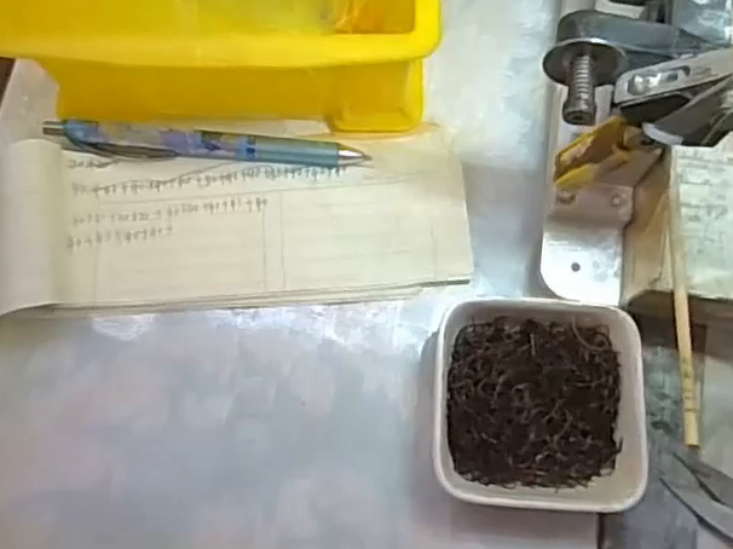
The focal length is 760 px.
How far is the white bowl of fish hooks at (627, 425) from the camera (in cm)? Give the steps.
Opposite edges: (433, 405), (644, 405)
Real size parallel to the image plane ≈ 8.4 cm
Apparent size = 644 − 433 = 211 px
Depth = focal length × real size / apparent size = 760 × 8.4 / 211 = 30.3 cm
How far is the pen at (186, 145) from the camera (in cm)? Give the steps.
Opposite edges: (49, 135), (370, 158)
Real size parallel to the image plane ≈ 14.7 cm
Apparent size = √((370 − 49)² + (158 − 135)²) = 322 px
Depth = focal length × real size / apparent size = 760 × 14.7 / 322 = 34.7 cm
